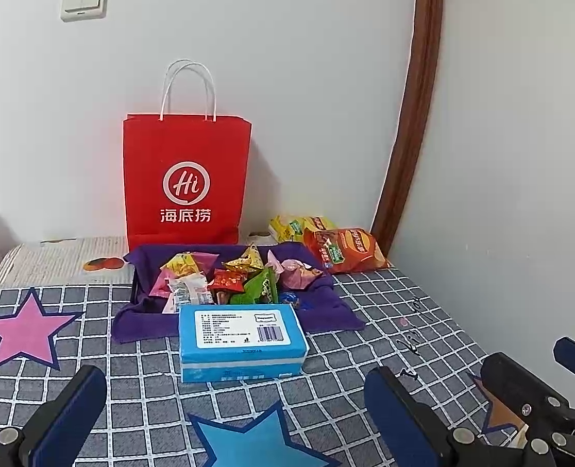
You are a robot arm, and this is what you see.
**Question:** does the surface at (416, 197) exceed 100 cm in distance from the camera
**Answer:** no

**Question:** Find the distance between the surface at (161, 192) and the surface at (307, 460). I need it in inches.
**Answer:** ~19 in

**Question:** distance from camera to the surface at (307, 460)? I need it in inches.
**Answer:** ~11 in

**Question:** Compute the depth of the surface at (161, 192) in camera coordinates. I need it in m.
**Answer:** ~0.54 m

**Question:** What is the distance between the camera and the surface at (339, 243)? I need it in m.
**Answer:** ~0.68 m

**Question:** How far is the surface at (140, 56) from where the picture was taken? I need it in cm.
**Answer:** ~50 cm

